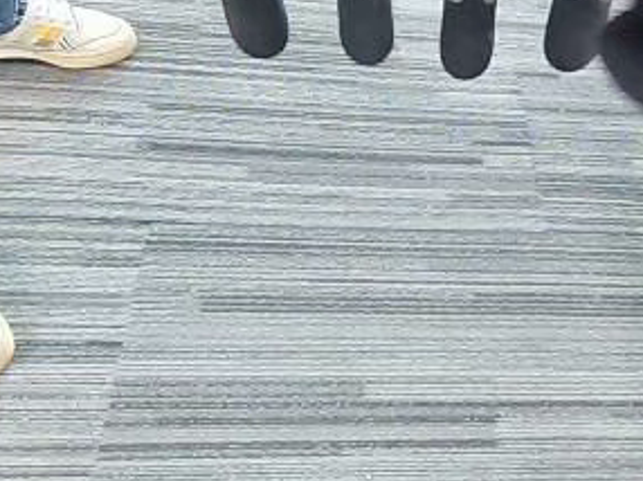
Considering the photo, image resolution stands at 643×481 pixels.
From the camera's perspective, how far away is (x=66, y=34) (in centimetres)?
81.6

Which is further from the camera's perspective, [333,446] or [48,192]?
[48,192]

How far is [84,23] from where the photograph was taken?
2.706 ft

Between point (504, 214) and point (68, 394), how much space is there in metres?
0.461

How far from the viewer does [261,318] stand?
0.681 meters

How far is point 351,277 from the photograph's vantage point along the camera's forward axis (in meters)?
0.709

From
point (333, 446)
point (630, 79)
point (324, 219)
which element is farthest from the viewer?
point (324, 219)

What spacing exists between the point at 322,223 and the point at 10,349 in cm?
30.6

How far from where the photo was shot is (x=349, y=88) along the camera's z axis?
0.843 metres

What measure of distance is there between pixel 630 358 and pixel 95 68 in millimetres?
669

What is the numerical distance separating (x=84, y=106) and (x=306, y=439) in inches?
17.83

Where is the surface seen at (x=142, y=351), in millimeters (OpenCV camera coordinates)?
(-159, 99, 662)

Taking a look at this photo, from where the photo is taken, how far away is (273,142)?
0.797m

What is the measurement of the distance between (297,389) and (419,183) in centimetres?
27.0

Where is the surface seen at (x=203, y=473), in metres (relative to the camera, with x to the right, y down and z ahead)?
(-0.095, 0.191, 0.605)

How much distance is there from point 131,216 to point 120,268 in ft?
0.200

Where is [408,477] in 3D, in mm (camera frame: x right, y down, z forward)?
(74, 200, 603)

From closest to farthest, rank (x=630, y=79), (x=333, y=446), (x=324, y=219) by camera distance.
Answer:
(x=630, y=79) → (x=333, y=446) → (x=324, y=219)

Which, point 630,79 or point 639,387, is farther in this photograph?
point 639,387

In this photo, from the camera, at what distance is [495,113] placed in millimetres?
832

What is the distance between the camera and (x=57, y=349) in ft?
2.174

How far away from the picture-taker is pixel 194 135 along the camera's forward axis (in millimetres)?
797
